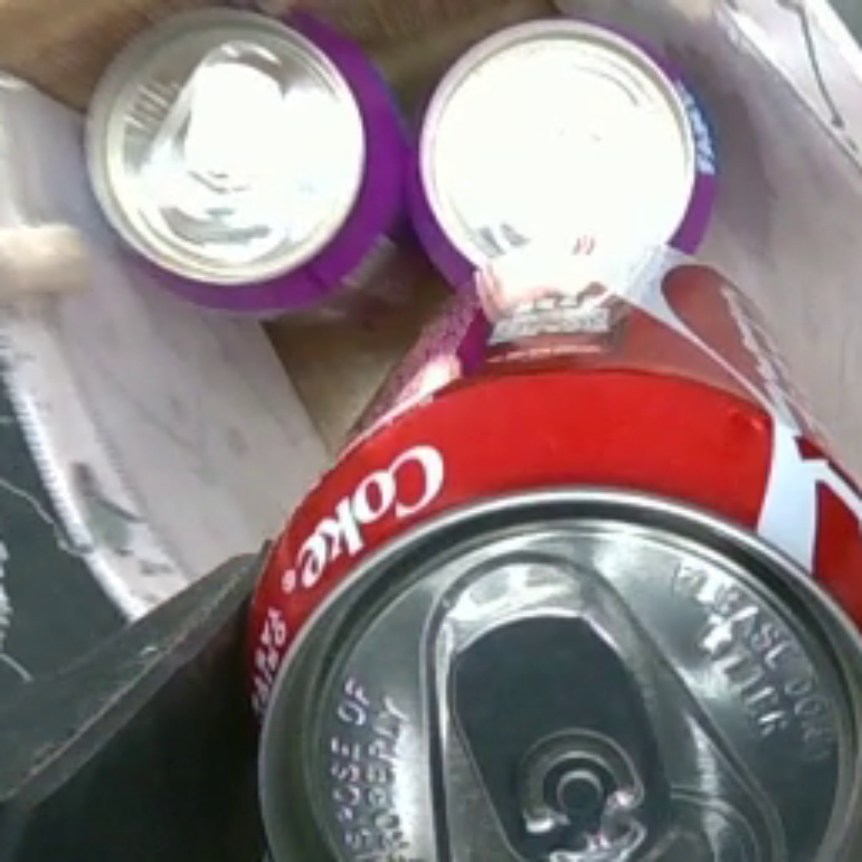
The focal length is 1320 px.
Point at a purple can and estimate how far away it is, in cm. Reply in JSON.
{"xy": [246, 139], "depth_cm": 26.0}
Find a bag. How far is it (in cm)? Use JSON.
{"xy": [179, 424], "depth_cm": 29.5}
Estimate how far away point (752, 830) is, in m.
0.118
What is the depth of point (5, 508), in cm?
37.5
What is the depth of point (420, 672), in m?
0.116
